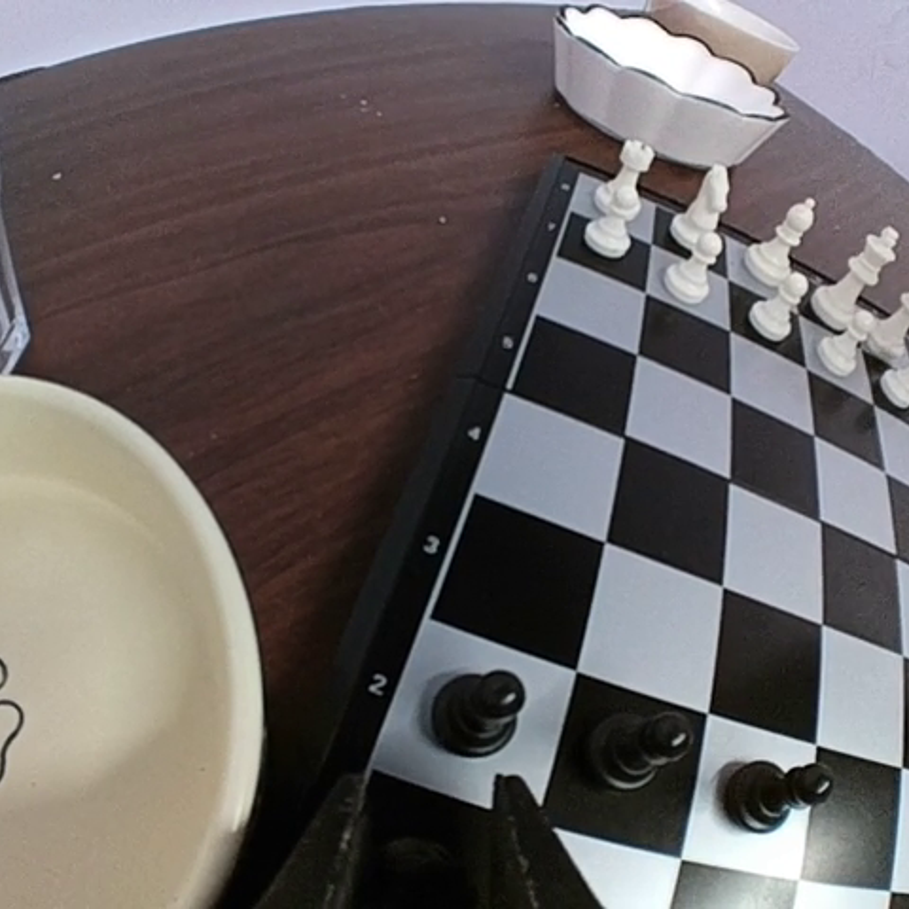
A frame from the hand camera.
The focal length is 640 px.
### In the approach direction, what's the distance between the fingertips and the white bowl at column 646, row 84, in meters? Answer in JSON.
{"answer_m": 0.242}

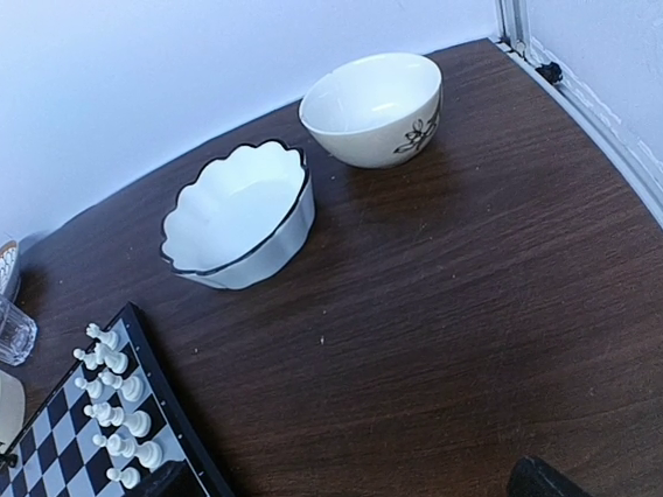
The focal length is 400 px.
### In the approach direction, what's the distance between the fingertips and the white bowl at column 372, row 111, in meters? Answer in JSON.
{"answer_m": 0.306}

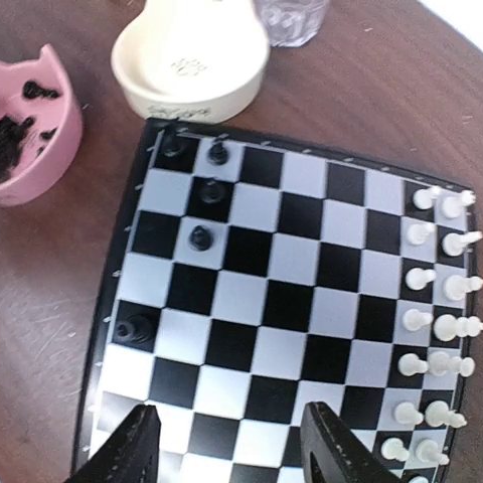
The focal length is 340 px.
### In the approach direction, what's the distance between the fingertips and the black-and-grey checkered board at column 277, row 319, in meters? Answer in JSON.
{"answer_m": 0.114}

